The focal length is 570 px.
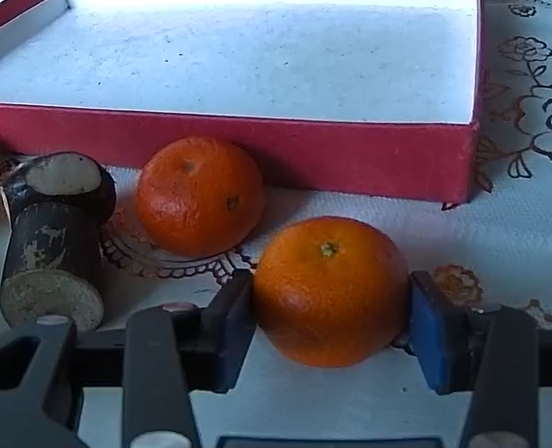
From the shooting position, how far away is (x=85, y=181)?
0.20 m

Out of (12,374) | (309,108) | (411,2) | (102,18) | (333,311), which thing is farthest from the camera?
(102,18)

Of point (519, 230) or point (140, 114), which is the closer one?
point (519, 230)

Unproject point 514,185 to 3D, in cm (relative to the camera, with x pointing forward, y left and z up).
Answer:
(20.6, -9.1, 1.3)

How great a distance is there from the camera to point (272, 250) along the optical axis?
0.14 meters

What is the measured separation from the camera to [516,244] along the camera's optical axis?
0.606ft

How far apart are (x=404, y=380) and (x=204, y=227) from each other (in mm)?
78

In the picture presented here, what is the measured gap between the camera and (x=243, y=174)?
191mm

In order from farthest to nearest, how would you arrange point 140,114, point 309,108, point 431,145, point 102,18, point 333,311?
point 102,18
point 309,108
point 140,114
point 431,145
point 333,311

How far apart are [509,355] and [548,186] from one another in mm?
147

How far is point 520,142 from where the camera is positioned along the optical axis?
0.22 metres

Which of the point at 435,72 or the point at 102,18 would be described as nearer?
the point at 435,72

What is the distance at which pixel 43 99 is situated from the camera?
0.31 m

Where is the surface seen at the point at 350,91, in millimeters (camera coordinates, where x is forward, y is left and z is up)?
(266, -35, 63)

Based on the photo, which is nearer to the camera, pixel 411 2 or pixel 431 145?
pixel 431 145

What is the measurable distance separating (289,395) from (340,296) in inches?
1.73

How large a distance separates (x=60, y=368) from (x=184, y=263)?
12.1 cm

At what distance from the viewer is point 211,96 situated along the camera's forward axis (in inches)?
11.02

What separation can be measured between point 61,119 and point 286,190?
100 mm

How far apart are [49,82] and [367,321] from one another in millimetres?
272

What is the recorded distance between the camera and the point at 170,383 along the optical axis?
7.5cm

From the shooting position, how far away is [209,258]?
20.0 centimetres

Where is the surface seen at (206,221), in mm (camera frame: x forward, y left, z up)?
(184, 22, 1)
